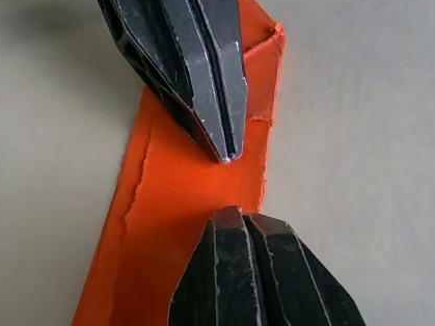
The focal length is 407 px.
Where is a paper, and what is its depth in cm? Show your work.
Position in the image: (186, 208)
Edge pixels: (121, 168), (258, 211)
Span in the image = √((258 - 121)² + (211 - 168)²) = 144 px
Physical span ≈ 4.1 cm
Depth = focal length × physical span / span in the image = 407 × 4.1 / 144 = 11.6 cm
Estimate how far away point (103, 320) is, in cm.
9.7
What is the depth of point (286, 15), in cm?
13.8
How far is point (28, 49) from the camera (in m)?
0.132
